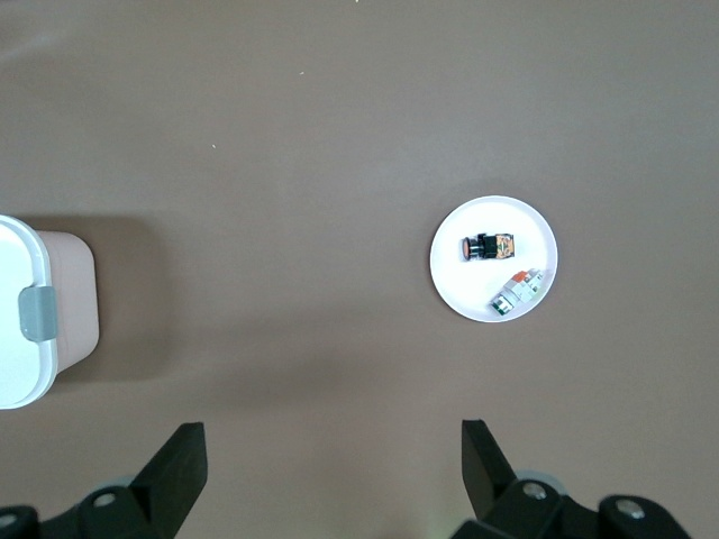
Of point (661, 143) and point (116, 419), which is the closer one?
point (661, 143)

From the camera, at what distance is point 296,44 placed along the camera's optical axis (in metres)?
0.626

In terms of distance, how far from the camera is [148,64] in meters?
0.633

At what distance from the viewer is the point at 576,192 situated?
0.638 metres

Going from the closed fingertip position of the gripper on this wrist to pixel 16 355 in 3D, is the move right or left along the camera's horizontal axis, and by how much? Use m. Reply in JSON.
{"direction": "left", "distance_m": 0.402}

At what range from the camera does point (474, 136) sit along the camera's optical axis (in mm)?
634

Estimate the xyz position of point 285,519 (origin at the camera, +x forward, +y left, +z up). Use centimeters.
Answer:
(69.4, 12.3, -39.9)

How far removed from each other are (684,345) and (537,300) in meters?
0.248

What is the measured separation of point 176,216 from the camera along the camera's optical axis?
65.3 cm

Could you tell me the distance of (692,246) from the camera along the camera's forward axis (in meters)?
0.640

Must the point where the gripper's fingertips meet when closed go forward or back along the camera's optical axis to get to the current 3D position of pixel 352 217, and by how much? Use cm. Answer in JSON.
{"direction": "forward", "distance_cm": 48.4}

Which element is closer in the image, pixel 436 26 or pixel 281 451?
pixel 436 26

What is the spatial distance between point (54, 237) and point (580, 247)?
74.7cm

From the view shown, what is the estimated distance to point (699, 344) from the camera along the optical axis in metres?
0.654

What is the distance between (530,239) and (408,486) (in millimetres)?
428

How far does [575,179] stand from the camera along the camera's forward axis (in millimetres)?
636

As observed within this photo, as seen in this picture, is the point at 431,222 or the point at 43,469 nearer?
the point at 431,222

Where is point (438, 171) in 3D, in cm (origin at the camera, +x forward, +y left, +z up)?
(64.0, -11.3, 14.7)

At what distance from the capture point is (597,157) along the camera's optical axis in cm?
63.2

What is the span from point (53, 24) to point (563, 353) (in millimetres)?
901

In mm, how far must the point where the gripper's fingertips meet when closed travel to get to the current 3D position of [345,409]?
534

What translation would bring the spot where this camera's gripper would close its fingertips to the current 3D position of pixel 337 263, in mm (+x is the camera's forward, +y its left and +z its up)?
(490, 26, 72)

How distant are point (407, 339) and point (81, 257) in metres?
0.489

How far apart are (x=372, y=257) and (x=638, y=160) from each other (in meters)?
0.416

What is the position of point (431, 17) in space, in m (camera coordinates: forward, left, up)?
(0.619, -0.100, 0.365)
